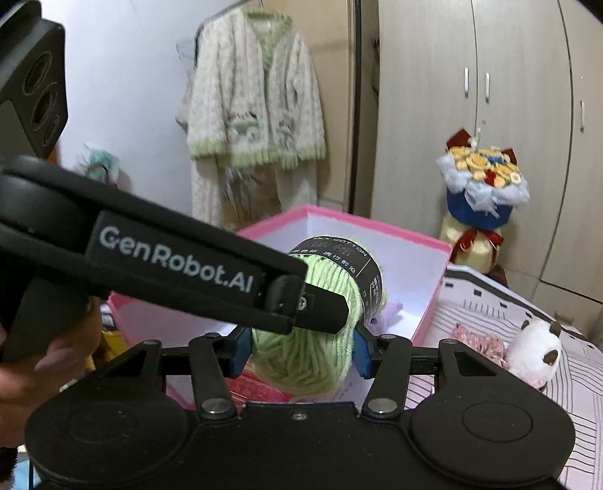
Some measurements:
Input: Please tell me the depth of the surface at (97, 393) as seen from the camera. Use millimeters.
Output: 52 mm
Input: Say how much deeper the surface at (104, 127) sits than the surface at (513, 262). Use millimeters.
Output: 225 mm
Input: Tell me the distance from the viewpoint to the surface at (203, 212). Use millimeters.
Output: 985 mm
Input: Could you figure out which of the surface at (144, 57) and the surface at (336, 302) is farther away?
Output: the surface at (144, 57)
